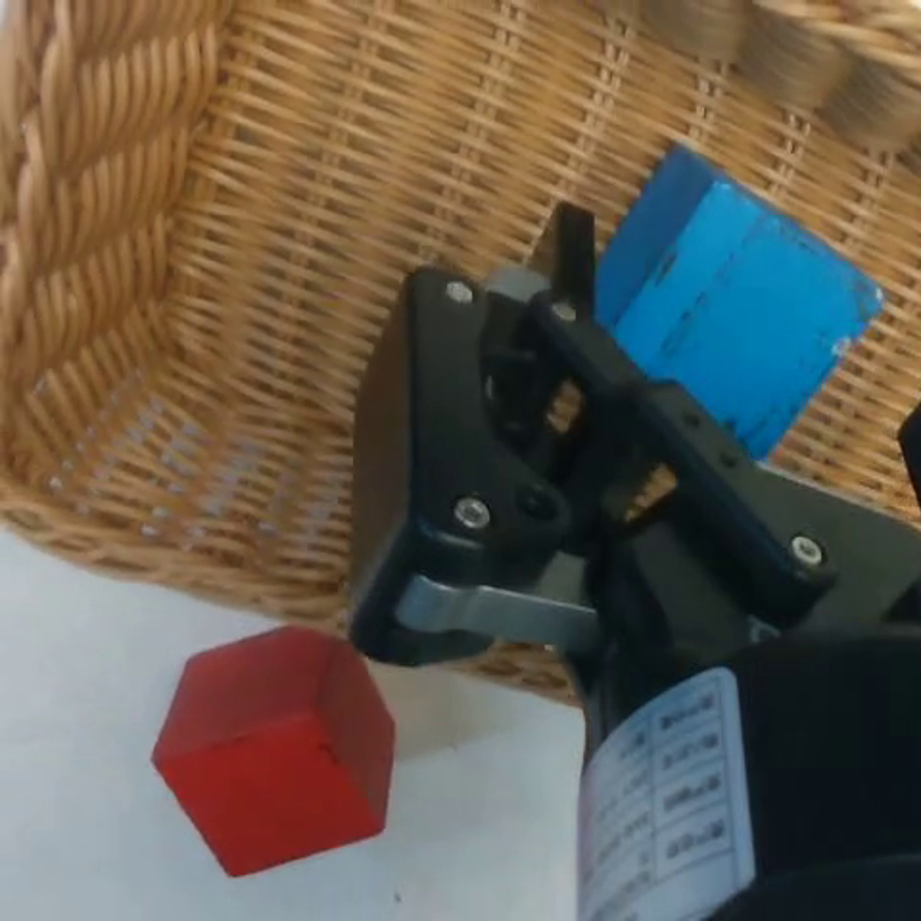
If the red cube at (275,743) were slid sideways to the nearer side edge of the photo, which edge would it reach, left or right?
left

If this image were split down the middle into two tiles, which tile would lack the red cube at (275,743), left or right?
right

